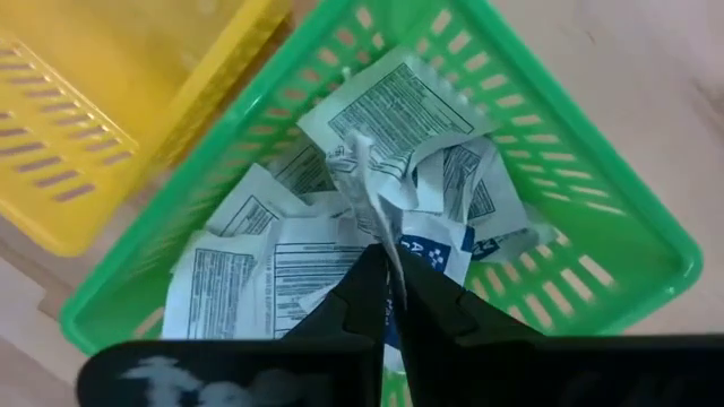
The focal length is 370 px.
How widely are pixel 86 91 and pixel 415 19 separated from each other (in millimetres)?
137

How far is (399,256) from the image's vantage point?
0.096 meters

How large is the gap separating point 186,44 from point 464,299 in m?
0.139

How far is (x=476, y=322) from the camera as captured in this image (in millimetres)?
64

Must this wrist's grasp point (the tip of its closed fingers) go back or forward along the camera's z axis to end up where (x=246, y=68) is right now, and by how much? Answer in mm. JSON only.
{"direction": "forward", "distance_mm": 34}

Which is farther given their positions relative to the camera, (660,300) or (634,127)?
(634,127)

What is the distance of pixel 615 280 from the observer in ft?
0.344

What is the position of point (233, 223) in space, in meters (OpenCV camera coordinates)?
(-0.042, 0.007, 0.122)

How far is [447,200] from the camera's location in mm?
114

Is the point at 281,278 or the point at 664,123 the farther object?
the point at 664,123

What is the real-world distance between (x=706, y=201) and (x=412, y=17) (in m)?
0.138

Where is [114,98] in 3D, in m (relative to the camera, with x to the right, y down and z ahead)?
(-0.101, -0.043, 0.151)

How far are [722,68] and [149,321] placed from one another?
229 mm

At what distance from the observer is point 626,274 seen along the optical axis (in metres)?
0.103

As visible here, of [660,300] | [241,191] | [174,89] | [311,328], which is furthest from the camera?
[174,89]

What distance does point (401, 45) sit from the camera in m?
0.125

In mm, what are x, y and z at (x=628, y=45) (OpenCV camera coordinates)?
(97, -56, 131)

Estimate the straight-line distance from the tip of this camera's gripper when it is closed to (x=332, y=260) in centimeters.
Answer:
1.9

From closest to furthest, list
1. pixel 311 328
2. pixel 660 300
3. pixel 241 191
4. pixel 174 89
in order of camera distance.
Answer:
pixel 311 328 → pixel 660 300 → pixel 241 191 → pixel 174 89

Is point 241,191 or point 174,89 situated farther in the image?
point 174,89

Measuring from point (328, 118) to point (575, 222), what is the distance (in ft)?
0.297

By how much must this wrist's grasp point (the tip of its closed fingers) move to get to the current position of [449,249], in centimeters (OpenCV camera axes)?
(1.7, -0.4, 0.3)

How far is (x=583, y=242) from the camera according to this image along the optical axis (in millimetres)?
122

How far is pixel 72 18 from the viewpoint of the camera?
144mm

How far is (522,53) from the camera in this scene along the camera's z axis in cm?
8.3

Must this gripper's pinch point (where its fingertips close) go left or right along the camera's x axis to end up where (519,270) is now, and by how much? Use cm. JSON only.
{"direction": "right", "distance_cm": 4.9}

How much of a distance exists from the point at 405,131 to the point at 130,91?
0.381 ft
